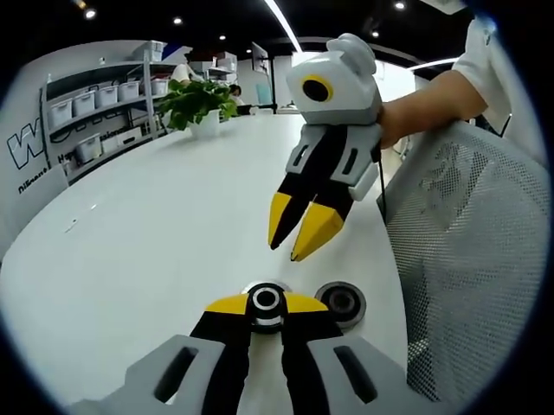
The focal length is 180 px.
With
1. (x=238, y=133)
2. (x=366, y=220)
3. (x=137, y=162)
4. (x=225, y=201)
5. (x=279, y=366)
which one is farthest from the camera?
(x=238, y=133)

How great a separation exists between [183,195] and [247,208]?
13.0 cm

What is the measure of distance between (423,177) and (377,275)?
16.7 centimetres

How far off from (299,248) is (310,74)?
5.33 inches

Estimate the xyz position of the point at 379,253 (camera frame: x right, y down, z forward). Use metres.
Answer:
(0.120, 0.048, 0.178)

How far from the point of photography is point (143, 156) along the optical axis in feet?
2.036

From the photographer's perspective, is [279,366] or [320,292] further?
[320,292]

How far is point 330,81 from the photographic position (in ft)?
0.356

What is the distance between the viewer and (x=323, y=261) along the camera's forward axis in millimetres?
175

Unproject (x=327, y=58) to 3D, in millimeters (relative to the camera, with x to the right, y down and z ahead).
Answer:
(41, -116, 99)

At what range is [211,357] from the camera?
0.150ft

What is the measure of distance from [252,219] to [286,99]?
5861 millimetres

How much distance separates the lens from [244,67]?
4.473 meters

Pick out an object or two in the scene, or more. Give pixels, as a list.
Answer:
- mesh chair (467, 260)

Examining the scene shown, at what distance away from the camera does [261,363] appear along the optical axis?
9.5 cm

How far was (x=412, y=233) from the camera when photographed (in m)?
0.193

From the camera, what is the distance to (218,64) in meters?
3.224

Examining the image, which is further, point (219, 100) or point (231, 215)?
point (219, 100)
